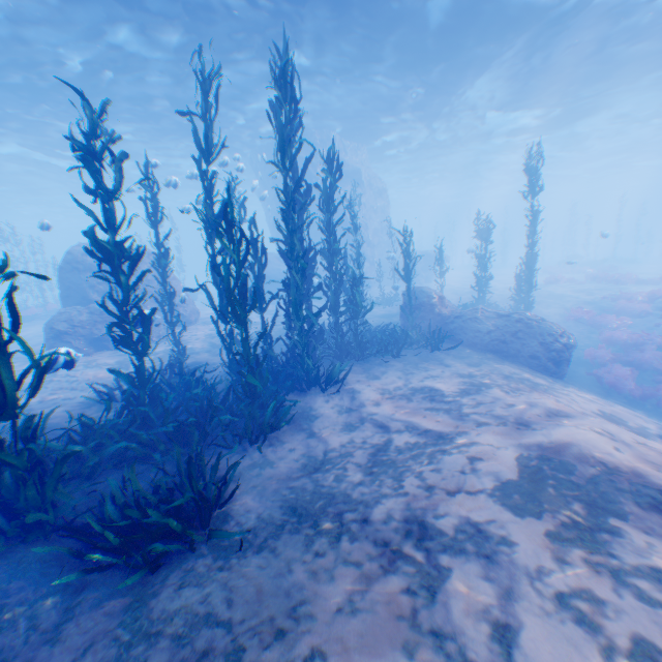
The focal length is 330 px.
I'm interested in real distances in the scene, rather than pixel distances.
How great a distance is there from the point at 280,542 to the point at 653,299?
23.0 metres

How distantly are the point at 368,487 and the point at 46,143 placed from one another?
3350 cm

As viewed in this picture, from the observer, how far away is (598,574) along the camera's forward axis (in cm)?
252

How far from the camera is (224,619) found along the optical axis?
9.31 feet

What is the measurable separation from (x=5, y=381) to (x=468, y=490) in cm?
529

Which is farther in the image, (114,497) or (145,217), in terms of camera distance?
(145,217)

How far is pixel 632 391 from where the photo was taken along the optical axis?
11.4 metres

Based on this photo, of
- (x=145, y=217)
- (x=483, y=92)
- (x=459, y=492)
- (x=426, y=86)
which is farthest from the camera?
(x=145, y=217)

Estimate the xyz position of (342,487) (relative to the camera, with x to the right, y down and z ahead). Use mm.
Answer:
(162, 2138, 4516)

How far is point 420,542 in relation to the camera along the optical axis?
3148mm

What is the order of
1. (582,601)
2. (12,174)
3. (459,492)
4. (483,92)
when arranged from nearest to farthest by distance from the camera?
1. (582,601)
2. (459,492)
3. (483,92)
4. (12,174)

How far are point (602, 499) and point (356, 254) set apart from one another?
37.0ft

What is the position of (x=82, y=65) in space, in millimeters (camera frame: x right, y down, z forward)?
(-11614, -12387, 15453)

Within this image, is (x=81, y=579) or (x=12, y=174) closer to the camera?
(x=81, y=579)

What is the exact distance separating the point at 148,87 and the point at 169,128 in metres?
5.97

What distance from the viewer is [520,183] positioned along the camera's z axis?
55.6 meters

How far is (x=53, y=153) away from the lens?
26.7 metres

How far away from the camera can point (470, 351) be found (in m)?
11.8

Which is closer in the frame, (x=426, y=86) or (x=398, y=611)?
(x=398, y=611)

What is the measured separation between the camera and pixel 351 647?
7.66 ft

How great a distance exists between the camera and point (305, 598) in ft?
9.29

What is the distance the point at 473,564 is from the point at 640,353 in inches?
631

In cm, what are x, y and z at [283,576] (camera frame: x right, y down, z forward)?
(-45, 234, 316)
